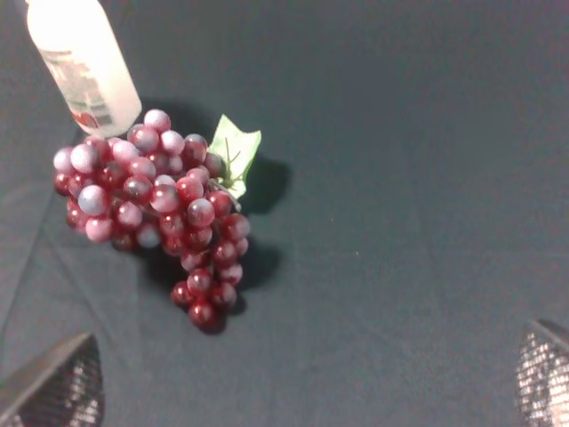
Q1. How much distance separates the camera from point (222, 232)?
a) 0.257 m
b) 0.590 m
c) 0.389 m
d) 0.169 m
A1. c

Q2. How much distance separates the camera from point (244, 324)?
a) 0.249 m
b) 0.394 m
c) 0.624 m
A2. b

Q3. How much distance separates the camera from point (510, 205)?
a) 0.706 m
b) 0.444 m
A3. b

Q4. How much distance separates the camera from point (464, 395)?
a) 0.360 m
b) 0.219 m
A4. a

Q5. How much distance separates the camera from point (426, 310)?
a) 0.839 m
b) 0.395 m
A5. b

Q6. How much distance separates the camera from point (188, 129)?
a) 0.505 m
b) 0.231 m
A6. a

